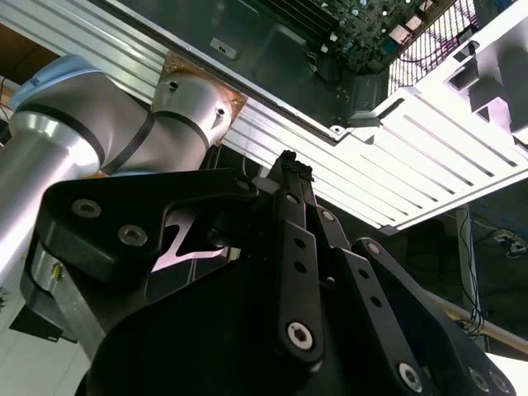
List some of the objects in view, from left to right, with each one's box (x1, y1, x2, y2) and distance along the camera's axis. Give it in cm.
open metal computer case: [0, 0, 528, 234], 61.7 cm
green circuit board: [309, 0, 449, 73], 42.8 cm

